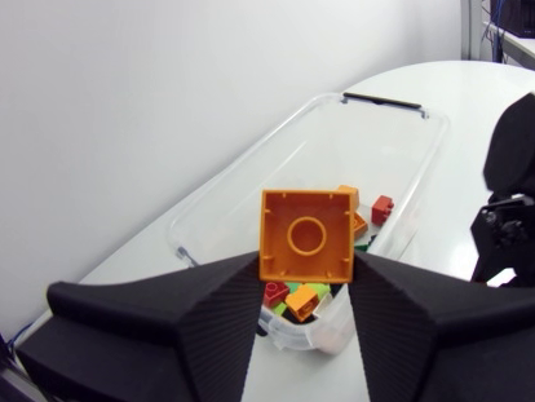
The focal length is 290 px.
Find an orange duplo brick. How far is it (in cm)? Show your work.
Location: (308, 217)
Endpoints: (260, 235), (352, 237)
Size in pixels = √((352 − 260)² + (237 − 235)²) = 92 px
True size ≈ 3.2 cm
Distance from the camera = focal length × true size / size in pixels = 290 × 3.2 / 92 = 10.1 cm
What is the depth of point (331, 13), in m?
0.662
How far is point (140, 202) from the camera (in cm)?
52.6
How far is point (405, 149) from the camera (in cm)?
36.2
